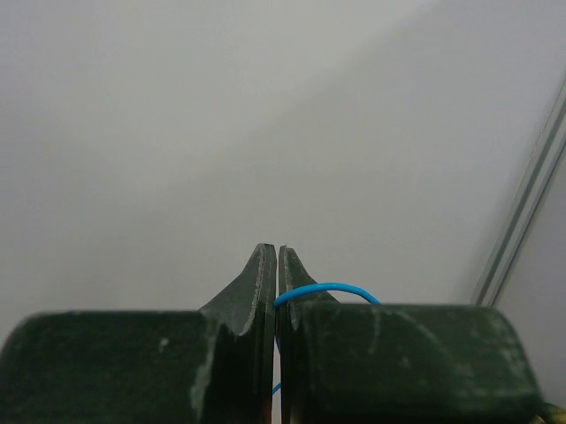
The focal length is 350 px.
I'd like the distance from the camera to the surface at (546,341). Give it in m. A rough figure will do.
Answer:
I'd say 0.53 m.
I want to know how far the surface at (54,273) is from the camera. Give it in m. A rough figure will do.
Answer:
0.29 m.
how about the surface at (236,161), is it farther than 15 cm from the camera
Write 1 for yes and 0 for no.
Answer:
1
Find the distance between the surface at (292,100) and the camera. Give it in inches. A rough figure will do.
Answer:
The depth is 13 in.
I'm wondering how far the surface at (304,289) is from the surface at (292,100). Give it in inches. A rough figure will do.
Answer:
~11 in
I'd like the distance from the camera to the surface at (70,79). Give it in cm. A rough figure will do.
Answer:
I'd say 25 cm.
